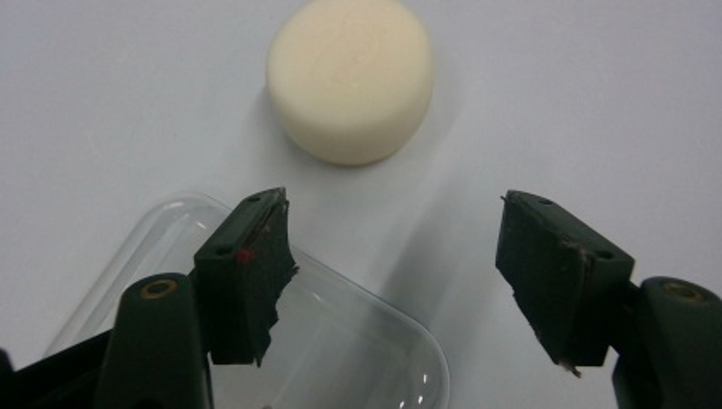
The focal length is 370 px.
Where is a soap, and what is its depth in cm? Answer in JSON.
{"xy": [349, 63], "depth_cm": 13.4}
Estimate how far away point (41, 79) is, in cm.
19.5
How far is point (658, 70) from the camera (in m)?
0.162
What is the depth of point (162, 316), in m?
0.061
